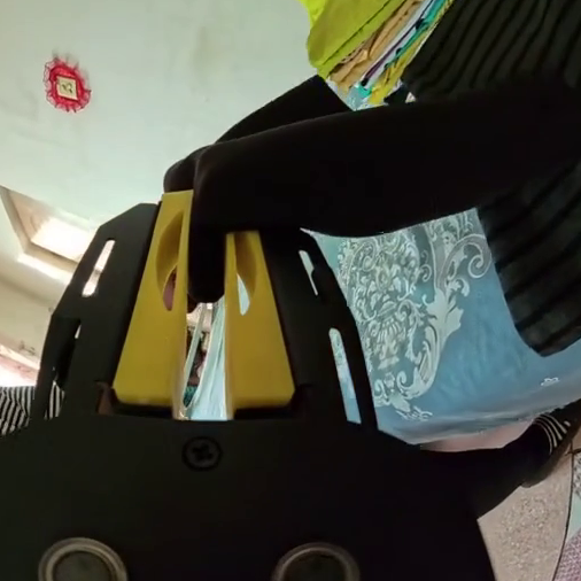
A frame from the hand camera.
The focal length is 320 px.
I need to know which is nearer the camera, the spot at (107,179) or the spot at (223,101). spot at (223,101)
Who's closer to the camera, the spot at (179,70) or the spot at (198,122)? spot at (179,70)
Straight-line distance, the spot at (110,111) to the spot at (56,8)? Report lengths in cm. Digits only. 63
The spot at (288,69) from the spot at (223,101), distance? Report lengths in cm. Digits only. 36
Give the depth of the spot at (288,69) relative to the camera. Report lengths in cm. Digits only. 118
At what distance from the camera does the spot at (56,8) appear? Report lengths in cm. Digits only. 79
